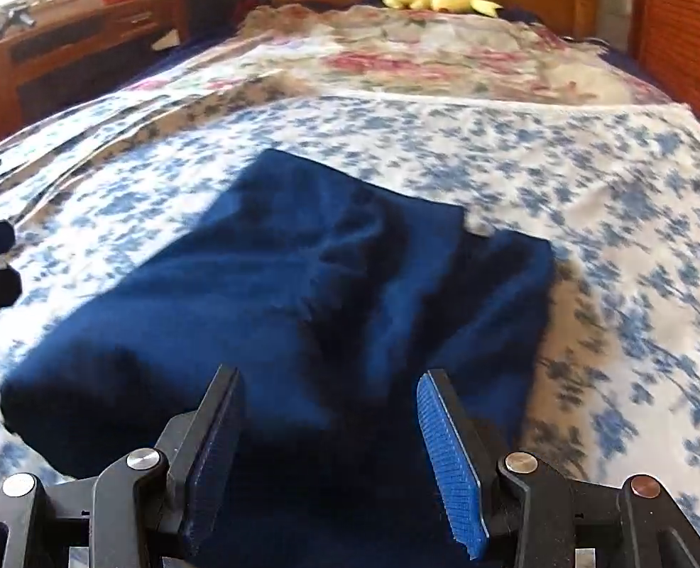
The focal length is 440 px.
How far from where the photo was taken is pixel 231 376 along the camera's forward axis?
11.0 centimetres

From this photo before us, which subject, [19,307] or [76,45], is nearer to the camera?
[19,307]

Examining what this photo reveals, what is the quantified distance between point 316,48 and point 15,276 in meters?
1.210

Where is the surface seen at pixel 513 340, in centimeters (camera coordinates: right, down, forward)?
(9.8, 3.4, 24.7)

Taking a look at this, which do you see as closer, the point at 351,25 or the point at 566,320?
the point at 566,320

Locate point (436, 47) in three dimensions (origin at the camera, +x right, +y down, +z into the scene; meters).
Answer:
(0.275, -0.722, 1.187)

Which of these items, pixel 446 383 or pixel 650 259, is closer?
pixel 446 383

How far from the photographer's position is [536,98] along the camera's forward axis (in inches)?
28.66

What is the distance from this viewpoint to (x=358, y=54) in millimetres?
1075

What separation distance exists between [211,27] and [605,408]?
1683mm

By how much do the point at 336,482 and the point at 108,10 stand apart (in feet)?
6.194

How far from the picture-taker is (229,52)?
45.30 inches

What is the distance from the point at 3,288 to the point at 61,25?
5.314ft

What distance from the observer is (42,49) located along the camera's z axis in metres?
1.074

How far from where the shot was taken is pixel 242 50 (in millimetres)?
1177

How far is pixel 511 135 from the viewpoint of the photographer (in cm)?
57.4

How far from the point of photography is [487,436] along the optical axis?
8.8 centimetres
